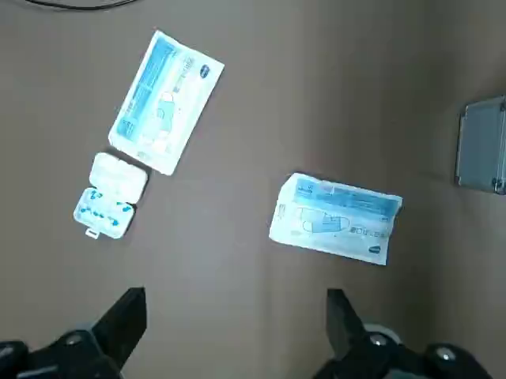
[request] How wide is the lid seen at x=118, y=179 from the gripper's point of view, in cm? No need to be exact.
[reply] Somewhere near 11cm.
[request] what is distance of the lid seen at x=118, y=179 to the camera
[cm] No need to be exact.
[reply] Approximately 62cm.
